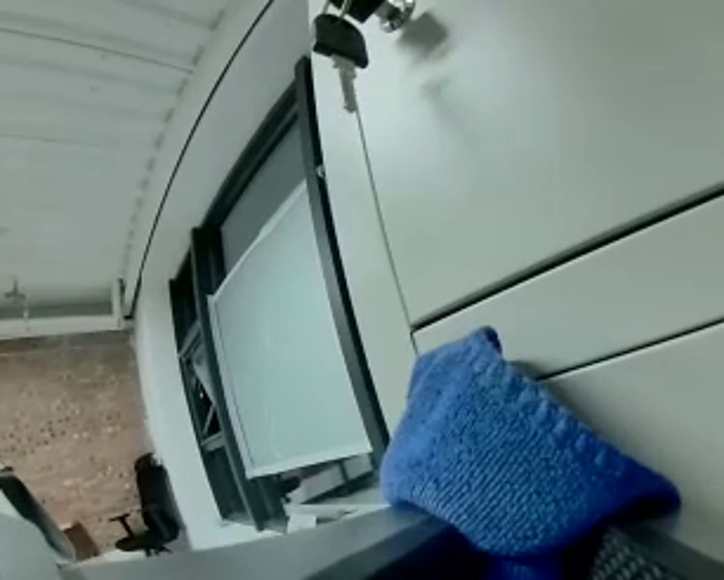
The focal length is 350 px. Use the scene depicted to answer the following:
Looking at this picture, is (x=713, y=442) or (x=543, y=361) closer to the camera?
(x=713, y=442)

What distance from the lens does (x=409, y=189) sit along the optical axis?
13.9 centimetres

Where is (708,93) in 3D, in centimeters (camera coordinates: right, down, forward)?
(8.1, -5.6, 5.6)

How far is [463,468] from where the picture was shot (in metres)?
0.082

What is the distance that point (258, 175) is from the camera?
243.5 centimetres

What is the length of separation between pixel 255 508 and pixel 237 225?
193.7 centimetres

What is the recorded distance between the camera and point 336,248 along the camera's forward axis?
4.788 feet

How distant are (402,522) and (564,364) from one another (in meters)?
0.062

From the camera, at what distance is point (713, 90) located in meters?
0.055

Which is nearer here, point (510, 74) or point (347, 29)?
point (510, 74)

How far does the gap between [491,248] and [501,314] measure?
22 millimetres

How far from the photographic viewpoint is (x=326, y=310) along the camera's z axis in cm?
162.3

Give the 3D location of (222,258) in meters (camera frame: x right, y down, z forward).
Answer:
(-1.077, -0.246, 2.952)

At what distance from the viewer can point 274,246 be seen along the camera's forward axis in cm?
204.5

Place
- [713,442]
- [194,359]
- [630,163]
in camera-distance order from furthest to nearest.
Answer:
1. [194,359]
2. [630,163]
3. [713,442]

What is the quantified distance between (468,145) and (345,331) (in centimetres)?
126.8

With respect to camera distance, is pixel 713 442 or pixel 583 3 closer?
pixel 713 442

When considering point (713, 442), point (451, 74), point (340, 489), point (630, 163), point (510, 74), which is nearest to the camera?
point (713, 442)

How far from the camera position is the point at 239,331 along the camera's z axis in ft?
8.097

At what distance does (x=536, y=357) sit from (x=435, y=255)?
52 mm

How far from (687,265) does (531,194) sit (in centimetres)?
5.0

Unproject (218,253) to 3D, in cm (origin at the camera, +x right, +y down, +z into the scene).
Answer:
(-113.1, -28.6, 299.3)

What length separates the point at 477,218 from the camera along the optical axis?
0.371 ft
